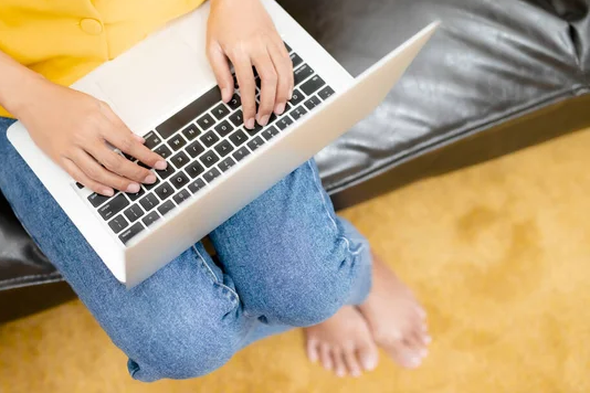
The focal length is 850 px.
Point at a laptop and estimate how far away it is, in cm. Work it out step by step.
Position in the image: (207, 136)
Endpoints: (64, 209), (435, 23)
Span in pixels = √((435 - 64)² + (209 - 23)²) = 415 px
True span ≈ 40.9 cm
Distance = focal length · true span / span in pixels = 850 · 40.9 / 415 = 83.8 cm
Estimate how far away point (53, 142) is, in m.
0.835
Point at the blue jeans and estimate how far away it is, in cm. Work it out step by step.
Position in the image: (193, 288)
Endpoints: (28, 232), (362, 298)
Span in pixels = √((362 - 28)² + (298 - 232)²) = 340 px
True span ≈ 37.0 cm
Distance = focal length · true span / span in pixels = 850 · 37.0 / 340 = 92.5 cm
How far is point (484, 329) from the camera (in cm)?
115.5
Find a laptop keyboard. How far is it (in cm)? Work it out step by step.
Position in the image: (202, 151)
Endpoints: (103, 220), (315, 74)
Span in pixels = √((315 - 103)² + (220 - 74)²) = 257 px
True span ≈ 25.4 cm
Distance = focal length · true span / span in pixels = 850 · 25.4 / 257 = 84.0 cm
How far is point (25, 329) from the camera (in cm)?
120.1
